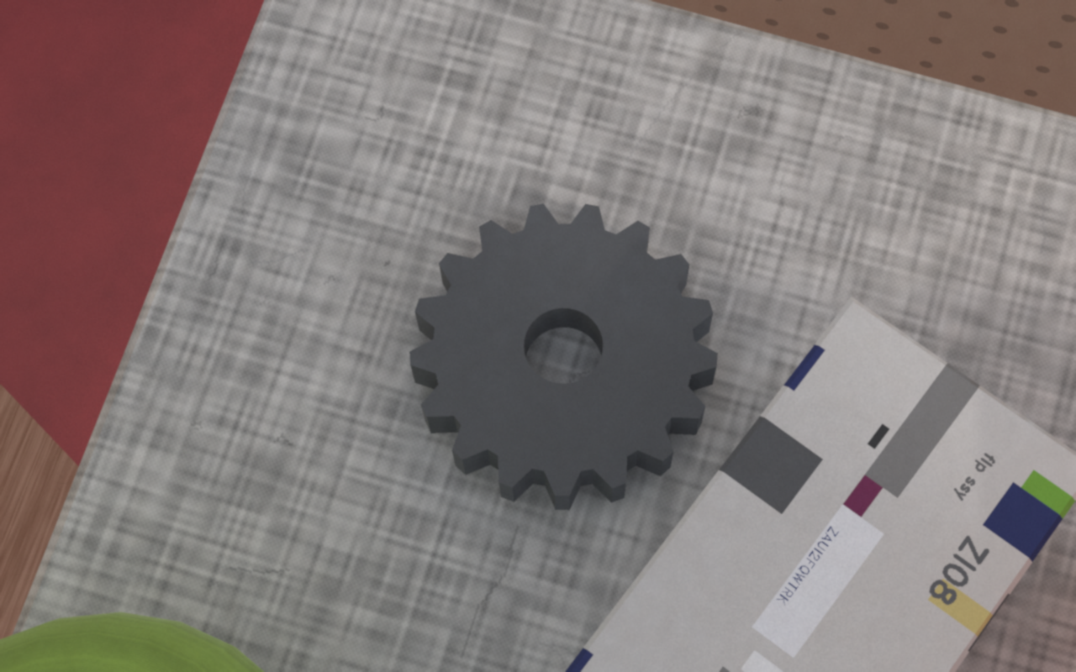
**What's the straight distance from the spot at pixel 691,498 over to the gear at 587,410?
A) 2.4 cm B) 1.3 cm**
A)

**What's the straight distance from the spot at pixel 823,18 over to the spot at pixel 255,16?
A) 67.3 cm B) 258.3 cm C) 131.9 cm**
A)

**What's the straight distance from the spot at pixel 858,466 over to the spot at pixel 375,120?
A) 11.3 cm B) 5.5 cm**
A)

